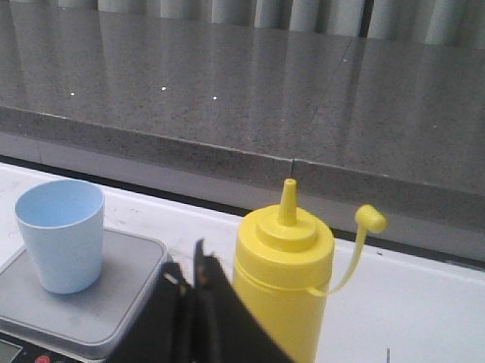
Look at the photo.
Operator: will need to grip the cup, how wide is it
(A) 33 mm
(B) 128 mm
(C) 17 mm
(D) 65 mm
Robot: (D) 65 mm
Operator: What's the span of the cup along its longest direction?
(A) 156 mm
(B) 99 mm
Robot: (B) 99 mm
Operator: Nearer to camera: the scale, or the bottle?
(A) the scale
(B) the bottle
Robot: (B) the bottle
Operator: Guess how far the cup is from the lens.
(A) 2664 mm
(B) 434 mm
(C) 795 mm
(D) 1455 mm
Robot: (B) 434 mm
